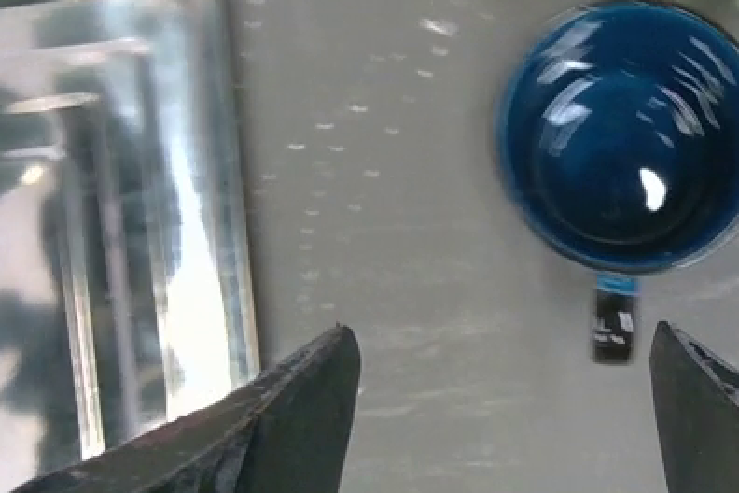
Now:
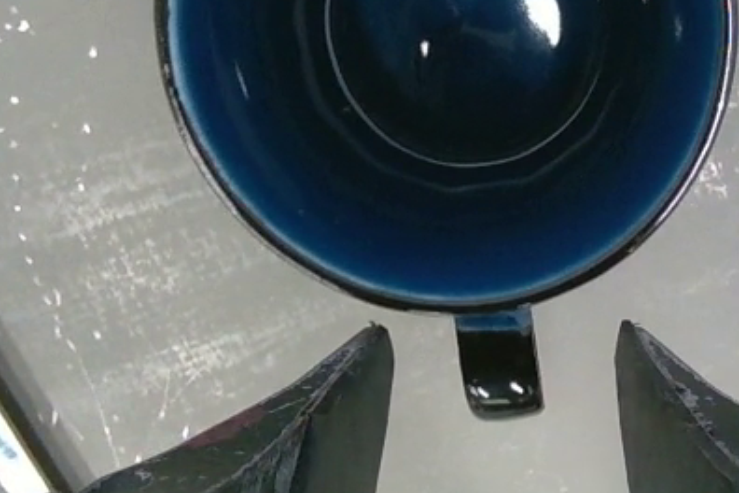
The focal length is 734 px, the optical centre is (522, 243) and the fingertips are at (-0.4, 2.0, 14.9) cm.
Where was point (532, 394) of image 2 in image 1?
[628, 345]
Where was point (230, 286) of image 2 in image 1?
[422, 293]
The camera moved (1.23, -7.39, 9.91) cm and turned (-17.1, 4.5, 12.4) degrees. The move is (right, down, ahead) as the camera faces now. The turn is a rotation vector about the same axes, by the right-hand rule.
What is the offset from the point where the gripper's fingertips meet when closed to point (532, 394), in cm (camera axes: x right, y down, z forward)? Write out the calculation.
In image 1: (628, 345)
Lens distortion: small
Corrected for the turn = (628, 345) rotated by (17.1, -4.5, -12.4) degrees = (566, 107)
Disparity in y = 107 - 394 = -287 px
Pixels from centre = 107 - 243 = -136 px
Depth = (focal length × move down - pixels from centre × move ahead) / disparity = (734 × (-7.39) - (-136) × 9.91) / (-287) = (-5424.26 - (-1347.76)) / (-287) = -4076.5 / (-287) = 14.2 cm
Right of the camera = (x - centre x) × depth / focal length = (532 - 522) × 14.2 / 734 = 0.2 cm
Down from the camera = (y - centre y) × depth / focal length = (394 - 243) × 14.2 / 734 = 2.9 cm
Offset = (right, down, depth) - fingertips = (0.2, 2.9, 14.2) - (-0.4, 2.0, 14.9) = (0.6, 0.9, -0.7) cm
If I closed now, would that point be between the fingertips? yes
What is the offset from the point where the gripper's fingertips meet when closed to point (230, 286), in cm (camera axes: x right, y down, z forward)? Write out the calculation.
In image 1: (422, 293)
Lens distortion: small
Corrected for the turn = (422, 293) rotated by (17.1, -4.5, -12.4) degrees = (349, 99)
Disparity in y = 99 - 286 = -187 px
Pixels from centre = 99 - 243 = -144 px
Depth = (focal length × move down - pixels from centre × move ahead) / disparity = (734 × (-7.39) - (-144) × 9.91) / (-187) = (-5424.26 - (-1427.04)) / (-187) = -3997.22 / (-187) = 21.4 cm
Right of the camera = (x - centre x) × depth / focal length = (230 - 522) × 21.4 / 734 = -8.5 cm
Down from the camera = (y - centre y) × depth / focal length = (286 - 243) × 21.4 / 734 = 1.3 cm
Offset = (right, down, depth) - fingertips = (-8.5, 1.3, 21.4) - (-0.4, 2.0, 14.9) = (-8.1, -0.7, 6.5) cm
If I closed now, would that point be between the fingertips? no
